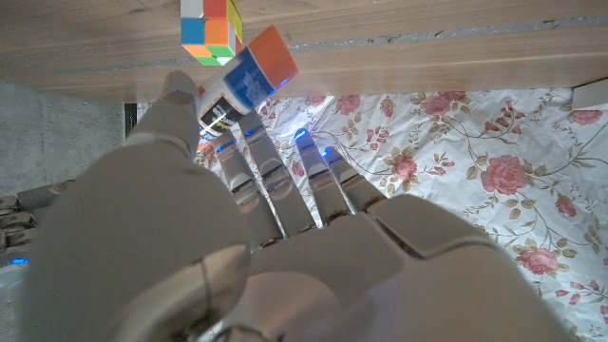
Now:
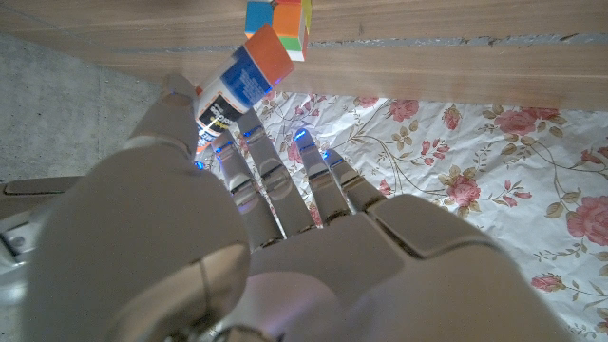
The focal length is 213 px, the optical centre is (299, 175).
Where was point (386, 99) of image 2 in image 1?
[332, 96]
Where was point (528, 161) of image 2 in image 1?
[448, 135]
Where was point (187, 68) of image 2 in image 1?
[139, 85]
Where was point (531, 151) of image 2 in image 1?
[449, 127]
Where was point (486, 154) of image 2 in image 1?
[418, 134]
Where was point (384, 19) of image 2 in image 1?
[304, 27]
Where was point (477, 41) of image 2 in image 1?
[379, 40]
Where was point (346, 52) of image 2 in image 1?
hidden
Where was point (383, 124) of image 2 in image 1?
[332, 119]
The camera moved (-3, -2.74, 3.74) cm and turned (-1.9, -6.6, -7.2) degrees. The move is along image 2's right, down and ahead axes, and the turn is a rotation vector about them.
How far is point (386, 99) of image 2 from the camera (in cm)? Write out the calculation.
Same point in image 1: (332, 96)
Lens distortion: small, but non-square pixels can throw off triangulation
Depth by eye ≈ 51.2 cm
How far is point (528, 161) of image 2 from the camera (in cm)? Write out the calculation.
Same point in image 1: (448, 135)
Lens distortion: small
With the camera's turn undone = (448, 135) rotated by (1.9, 6.6, 7.2) degrees = (494, 146)
Shift in x = 494 − 528 = -34 px
Pixels from centre = 494 − 299 = 195 px
Depth = (focal length × move right − pixels from centre × move ahead) / shift = (213 × (-3) − 195 × 3.74) / (-34) = (-639 − 729.3) / (-34) = -1368.3 / (-34) = 40.2 cm
